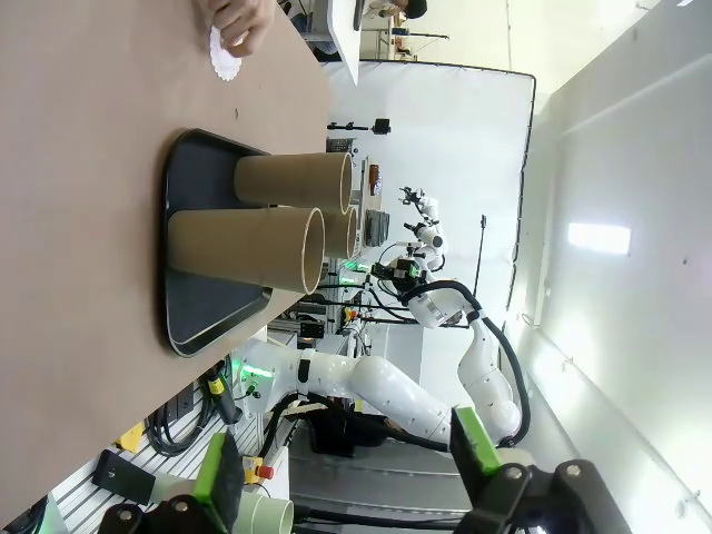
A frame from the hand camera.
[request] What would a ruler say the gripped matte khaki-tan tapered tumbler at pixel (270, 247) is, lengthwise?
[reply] 16.7 cm.
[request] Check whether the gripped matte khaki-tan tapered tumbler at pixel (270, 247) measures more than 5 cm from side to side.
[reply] Yes.
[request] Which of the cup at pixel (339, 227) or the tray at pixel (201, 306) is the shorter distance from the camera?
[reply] The tray.
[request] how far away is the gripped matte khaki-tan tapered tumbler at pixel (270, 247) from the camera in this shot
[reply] 36.4 cm.
